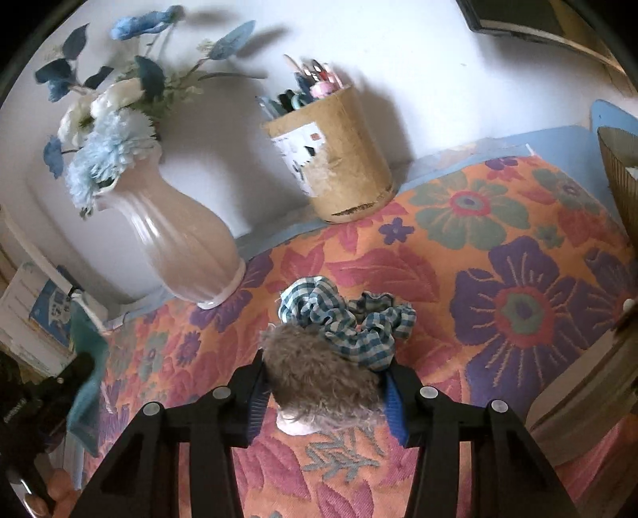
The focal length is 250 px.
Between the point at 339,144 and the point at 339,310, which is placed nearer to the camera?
the point at 339,310

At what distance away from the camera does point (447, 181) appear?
20.3 cm

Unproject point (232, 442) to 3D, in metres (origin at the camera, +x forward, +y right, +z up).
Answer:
(0.063, -0.028, -0.052)

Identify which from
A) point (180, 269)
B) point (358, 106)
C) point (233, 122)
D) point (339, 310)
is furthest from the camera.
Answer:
point (233, 122)

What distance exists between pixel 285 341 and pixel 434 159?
273 mm

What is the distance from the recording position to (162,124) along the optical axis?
0.666 feet

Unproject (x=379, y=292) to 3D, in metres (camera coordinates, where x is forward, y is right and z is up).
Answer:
(0.164, 0.040, -0.007)

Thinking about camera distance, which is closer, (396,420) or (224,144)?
(396,420)

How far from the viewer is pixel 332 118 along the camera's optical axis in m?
0.162

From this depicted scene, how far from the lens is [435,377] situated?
11.3 cm

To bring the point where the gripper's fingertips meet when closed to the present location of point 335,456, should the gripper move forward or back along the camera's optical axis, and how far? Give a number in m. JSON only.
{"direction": "back", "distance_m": 0.022}

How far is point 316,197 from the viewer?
0.743 feet

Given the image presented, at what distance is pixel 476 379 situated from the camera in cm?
10.1

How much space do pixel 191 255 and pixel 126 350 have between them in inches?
9.78

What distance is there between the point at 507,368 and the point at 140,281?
52.2 centimetres

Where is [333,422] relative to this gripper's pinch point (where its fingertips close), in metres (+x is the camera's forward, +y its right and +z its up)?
(-0.039, 0.004, -0.022)

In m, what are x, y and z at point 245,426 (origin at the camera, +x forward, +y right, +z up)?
(0.065, -0.024, -0.045)

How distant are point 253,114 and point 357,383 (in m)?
0.275

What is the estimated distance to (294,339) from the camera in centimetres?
10.2

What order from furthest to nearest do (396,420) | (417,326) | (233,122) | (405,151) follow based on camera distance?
1. (405,151)
2. (233,122)
3. (417,326)
4. (396,420)

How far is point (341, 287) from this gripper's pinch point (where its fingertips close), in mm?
64

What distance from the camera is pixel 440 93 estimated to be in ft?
0.669

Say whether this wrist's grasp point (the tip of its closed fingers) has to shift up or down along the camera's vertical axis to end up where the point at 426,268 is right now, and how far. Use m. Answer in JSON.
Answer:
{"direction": "up", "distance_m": 0.046}

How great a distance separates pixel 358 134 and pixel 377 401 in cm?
19.4

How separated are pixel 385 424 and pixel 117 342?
0.433m

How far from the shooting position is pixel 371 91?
0.209 metres

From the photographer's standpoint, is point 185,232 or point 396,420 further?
point 185,232
